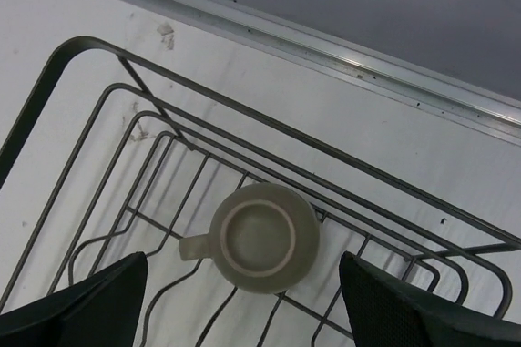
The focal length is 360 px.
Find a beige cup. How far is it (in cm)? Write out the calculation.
Location: (260, 242)
Edges: (215, 214), (313, 261)
Span in pixels = sqrt((313 - 215)^2 + (261 - 214)^2) = 109 px
True span: about 5.8 cm
Depth = focal length * true span / span in pixels = 360 * 5.8 / 109 = 19.2 cm
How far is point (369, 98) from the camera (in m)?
0.251
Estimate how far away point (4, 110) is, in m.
0.316
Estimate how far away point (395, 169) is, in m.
0.245
